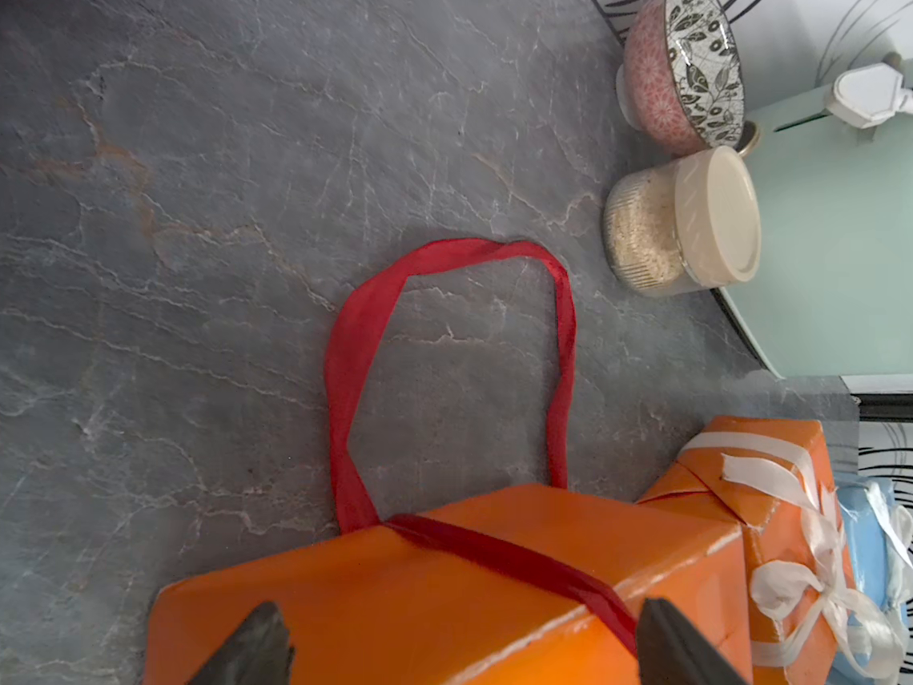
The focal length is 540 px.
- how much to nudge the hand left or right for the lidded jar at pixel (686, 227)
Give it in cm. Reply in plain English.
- 13.2 cm right.
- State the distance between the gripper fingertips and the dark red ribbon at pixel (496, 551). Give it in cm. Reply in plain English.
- Roughly 8.1 cm.
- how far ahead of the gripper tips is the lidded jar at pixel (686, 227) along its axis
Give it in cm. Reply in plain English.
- 23.8 cm more.
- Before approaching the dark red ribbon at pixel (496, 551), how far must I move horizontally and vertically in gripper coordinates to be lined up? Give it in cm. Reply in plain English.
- Move 1.2 cm right and 5.4 cm down.
